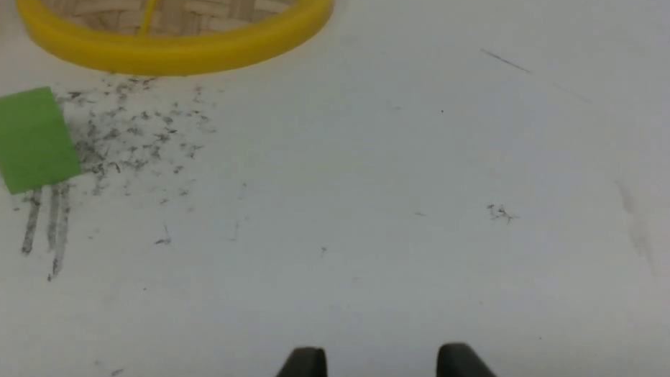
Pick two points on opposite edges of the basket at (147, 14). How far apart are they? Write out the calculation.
Physical size ≈ 20.7 cm
Opposite edges: (21, 14), (329, 14)
Size in pixels = 329 - 21 = 308 px
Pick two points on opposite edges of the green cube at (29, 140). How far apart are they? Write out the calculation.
Physical size ≈ 4.7 cm
Opposite edges: (12, 94), (46, 184)
Size in pixels = √((46 - 12)² + (184 - 94)²) = 96 px
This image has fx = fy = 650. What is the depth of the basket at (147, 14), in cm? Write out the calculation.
Depth = focal length × physical size / size in pixels = 650 × 20.7 / 308 = 43.7 cm
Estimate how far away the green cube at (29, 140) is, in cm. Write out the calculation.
Depth = focal length × physical size / size in pixels = 650 × 4.7 / 96 = 31.8 cm
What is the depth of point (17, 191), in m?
0.326
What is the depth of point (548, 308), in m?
0.287
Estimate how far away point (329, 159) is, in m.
0.359
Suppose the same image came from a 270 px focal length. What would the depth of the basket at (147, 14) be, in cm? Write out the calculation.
Depth = focal length × physical size / size in pixels = 270 × 20.7 / 308 = 18.1 cm
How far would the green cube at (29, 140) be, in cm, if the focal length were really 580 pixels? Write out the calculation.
Depth = focal length × physical size / size in pixels = 580 × 4.7 / 96 = 28.4 cm
